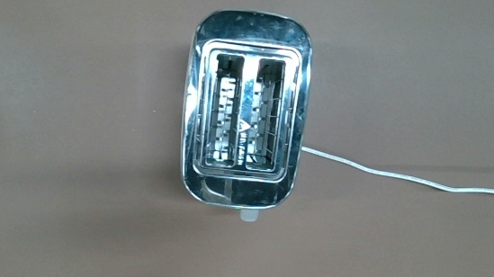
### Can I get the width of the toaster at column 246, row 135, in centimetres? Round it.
15 cm.

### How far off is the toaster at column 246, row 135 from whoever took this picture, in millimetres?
440 mm.

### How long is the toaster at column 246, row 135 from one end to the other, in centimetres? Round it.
24 cm.

